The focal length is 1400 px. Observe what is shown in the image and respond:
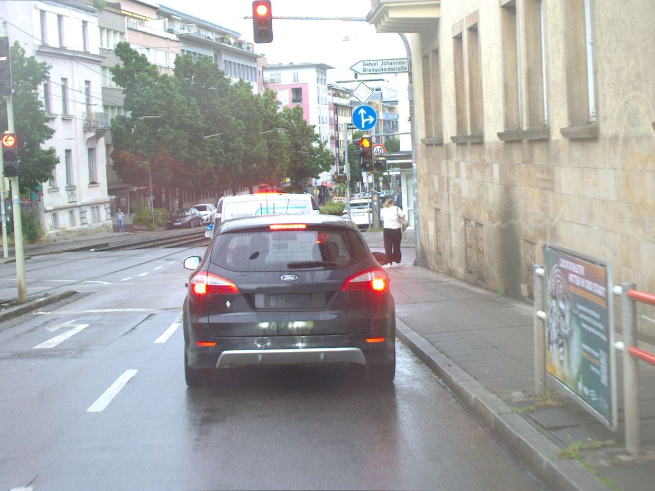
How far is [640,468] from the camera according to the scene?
23.7 ft

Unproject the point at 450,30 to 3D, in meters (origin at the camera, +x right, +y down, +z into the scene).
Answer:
(2.36, -4.11, 26.98)

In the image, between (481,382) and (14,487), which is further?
(481,382)

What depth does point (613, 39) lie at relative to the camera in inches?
542

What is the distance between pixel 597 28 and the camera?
15.3 meters

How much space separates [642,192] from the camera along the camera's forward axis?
13.0 metres

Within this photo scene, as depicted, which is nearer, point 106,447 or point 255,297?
point 106,447

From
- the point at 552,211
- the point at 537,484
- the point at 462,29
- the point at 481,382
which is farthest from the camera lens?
the point at 462,29

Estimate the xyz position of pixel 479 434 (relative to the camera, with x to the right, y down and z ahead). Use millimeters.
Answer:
(1006, 1241, 9278)

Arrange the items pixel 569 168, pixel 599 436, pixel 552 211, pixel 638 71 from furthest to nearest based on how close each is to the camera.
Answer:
1. pixel 552 211
2. pixel 569 168
3. pixel 638 71
4. pixel 599 436

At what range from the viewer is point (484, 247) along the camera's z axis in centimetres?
2434

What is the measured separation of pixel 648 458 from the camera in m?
7.38

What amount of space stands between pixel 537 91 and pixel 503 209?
3.63 m

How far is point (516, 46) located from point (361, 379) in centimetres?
947

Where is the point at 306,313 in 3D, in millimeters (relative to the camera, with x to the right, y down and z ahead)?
(-165, 532, 11122)

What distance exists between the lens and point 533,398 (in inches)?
390

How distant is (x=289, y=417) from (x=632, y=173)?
4.64m

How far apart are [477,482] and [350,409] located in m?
3.25

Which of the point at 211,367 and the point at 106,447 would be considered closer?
the point at 106,447

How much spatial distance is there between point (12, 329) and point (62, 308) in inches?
166

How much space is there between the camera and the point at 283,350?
1110cm

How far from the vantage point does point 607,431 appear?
27.2ft

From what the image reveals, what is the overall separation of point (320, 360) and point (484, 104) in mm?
12762
